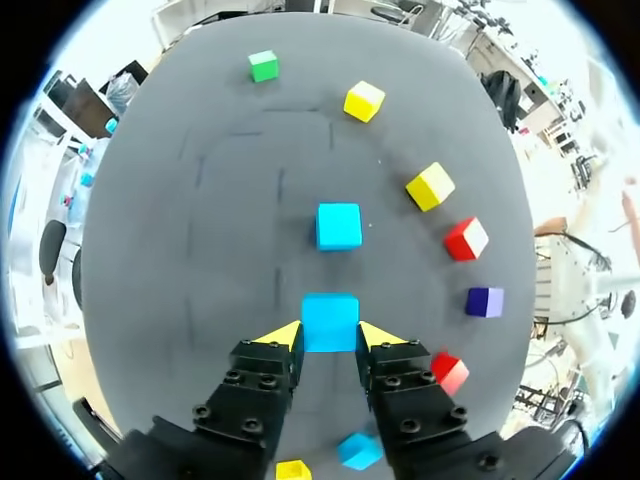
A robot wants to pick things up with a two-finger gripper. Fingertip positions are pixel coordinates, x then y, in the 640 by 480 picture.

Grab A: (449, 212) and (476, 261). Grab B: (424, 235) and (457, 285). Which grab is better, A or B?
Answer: A

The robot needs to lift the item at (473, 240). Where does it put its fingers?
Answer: [[443, 216], [473, 269]]

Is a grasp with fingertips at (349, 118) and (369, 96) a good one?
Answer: Yes

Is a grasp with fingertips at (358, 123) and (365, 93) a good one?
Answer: Yes

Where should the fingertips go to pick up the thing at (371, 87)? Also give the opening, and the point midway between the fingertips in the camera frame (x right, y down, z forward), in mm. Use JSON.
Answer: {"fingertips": [[342, 96], [383, 119]], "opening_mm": 53, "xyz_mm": [36, -151, 195]}

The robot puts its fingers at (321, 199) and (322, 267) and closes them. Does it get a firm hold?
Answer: Yes

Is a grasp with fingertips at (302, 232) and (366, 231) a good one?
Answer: Yes

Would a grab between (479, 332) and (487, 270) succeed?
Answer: Yes

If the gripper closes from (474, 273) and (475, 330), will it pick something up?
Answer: Yes

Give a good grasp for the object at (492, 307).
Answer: [[479, 278], [479, 323]]

